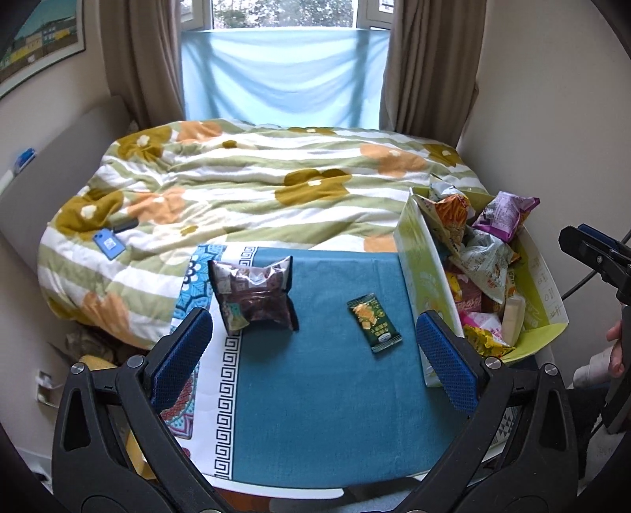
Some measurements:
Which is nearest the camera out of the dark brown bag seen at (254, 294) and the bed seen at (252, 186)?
the dark brown bag
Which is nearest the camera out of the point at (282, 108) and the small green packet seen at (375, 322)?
the small green packet seen at (375, 322)
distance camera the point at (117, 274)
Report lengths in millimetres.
560 mm
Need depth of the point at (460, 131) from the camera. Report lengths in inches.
46.1 in
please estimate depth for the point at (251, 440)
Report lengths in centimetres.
22.5 cm
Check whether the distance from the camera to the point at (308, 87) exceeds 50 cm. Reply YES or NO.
YES
